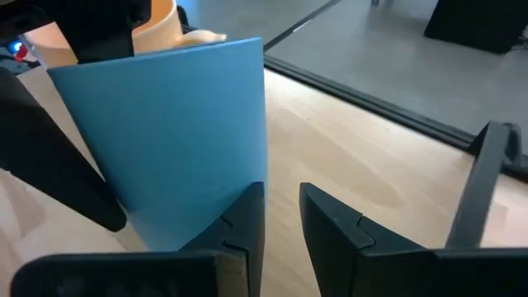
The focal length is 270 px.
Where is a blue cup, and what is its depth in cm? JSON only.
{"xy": [167, 108], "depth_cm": 7.8}
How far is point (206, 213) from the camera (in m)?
0.10
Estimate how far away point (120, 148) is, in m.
0.08
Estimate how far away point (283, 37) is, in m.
2.28
